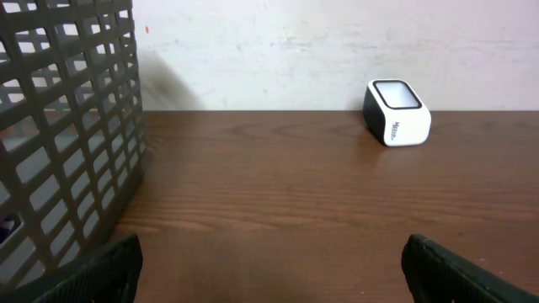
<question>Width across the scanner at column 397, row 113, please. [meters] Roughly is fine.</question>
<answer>0.12 m</answer>
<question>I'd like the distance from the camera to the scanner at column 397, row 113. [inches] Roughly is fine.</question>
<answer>18 in</answer>
